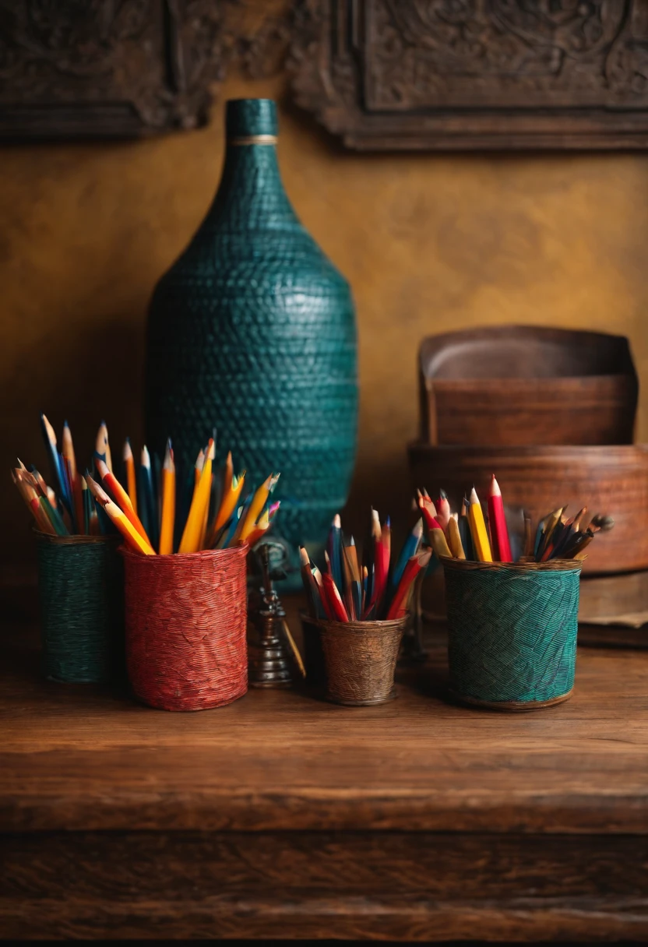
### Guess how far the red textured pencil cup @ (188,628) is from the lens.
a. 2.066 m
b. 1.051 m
b.

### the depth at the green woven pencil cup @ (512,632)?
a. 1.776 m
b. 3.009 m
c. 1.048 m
c.

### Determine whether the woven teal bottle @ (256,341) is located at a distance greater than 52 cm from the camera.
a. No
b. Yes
b.

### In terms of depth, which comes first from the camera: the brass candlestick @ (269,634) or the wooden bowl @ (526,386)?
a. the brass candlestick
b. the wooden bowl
a.

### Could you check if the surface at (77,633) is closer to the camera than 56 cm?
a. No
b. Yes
a.

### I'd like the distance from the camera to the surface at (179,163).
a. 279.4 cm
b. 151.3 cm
b.

